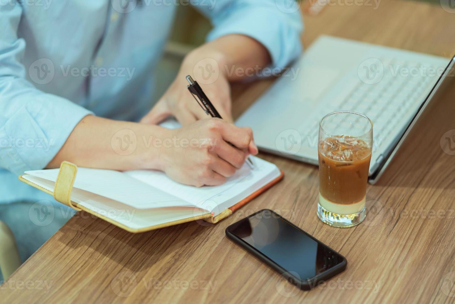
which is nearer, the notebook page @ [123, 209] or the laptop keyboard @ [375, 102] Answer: the notebook page
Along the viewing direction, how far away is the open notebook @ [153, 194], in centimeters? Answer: 79.3 centimeters
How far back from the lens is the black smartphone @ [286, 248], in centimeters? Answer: 75.8 centimeters
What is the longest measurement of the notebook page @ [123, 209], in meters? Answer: 0.209 meters
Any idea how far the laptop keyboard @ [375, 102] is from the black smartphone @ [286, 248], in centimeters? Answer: 31.9 centimeters
